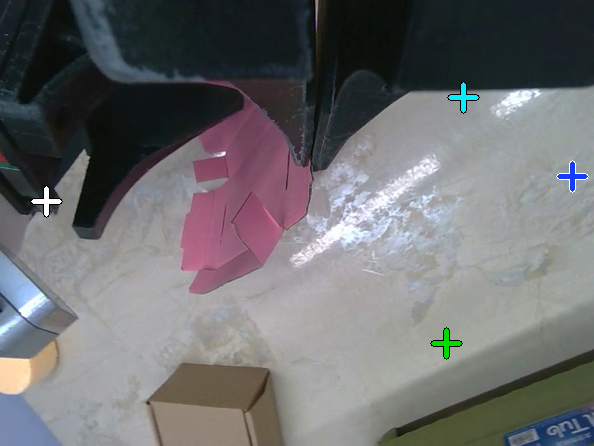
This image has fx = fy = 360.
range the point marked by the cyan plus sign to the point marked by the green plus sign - 8.1 inches
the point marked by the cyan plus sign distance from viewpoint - 10.5 inches
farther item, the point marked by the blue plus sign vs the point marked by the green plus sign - the point marked by the green plus sign
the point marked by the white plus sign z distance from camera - 6.3 inches
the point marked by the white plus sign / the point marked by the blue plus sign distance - 12.9 inches
